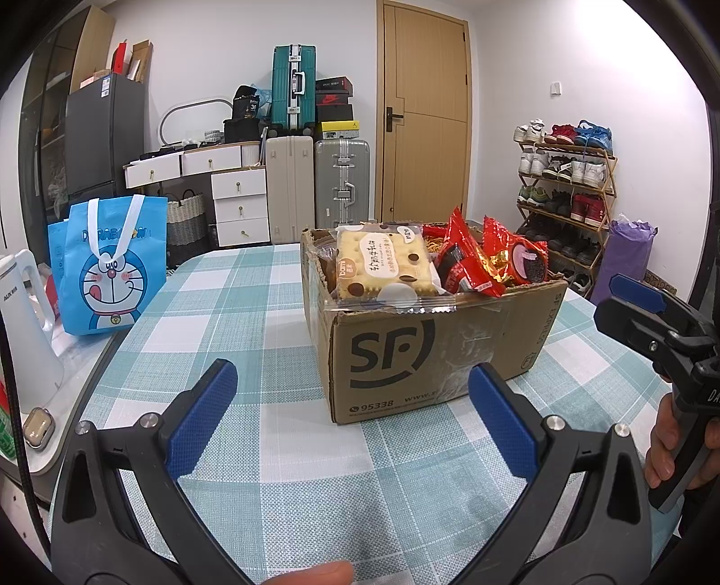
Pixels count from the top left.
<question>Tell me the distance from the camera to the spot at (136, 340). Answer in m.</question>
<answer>0.323 m</answer>
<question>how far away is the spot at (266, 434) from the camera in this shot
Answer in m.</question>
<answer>0.222 m</answer>
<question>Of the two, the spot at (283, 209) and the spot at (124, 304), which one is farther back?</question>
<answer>The spot at (283, 209)</answer>
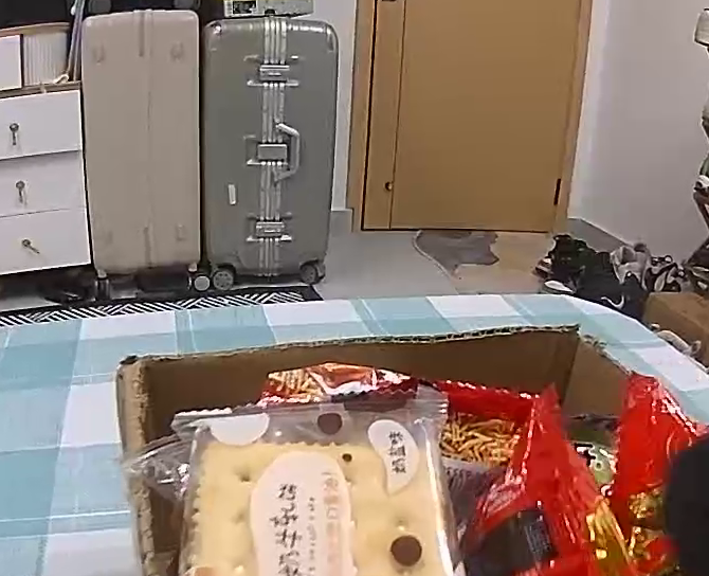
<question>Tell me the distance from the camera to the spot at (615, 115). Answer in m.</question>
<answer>2.973 m</answer>
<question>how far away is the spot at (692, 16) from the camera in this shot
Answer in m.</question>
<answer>2.412 m</answer>
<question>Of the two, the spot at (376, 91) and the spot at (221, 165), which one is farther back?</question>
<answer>The spot at (376, 91)</answer>
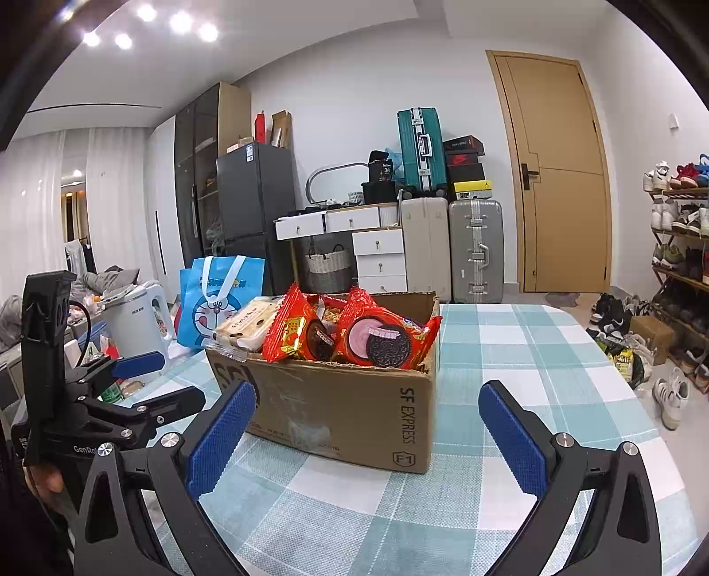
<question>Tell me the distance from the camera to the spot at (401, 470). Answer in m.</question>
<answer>0.208 m</answer>
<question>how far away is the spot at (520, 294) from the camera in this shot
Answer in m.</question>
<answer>2.182 m</answer>
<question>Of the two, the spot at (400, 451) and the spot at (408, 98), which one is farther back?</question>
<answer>The spot at (408, 98)</answer>
